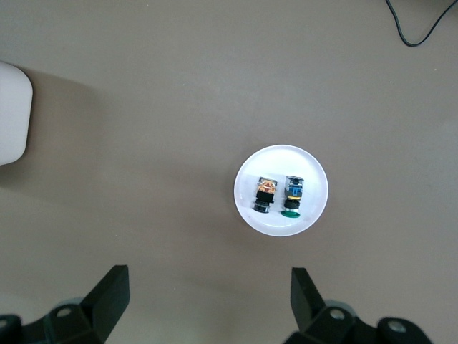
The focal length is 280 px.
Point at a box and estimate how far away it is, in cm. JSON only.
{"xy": [12, 111], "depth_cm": 51.7}
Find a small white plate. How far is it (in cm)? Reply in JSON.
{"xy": [280, 163], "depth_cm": 55.6}
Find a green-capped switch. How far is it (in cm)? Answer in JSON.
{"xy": [292, 196], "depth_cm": 53.3}
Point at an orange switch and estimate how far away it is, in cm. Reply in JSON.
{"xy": [265, 194], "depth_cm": 53.9}
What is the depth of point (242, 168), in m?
0.554
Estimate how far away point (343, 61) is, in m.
0.529
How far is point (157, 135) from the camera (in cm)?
56.7
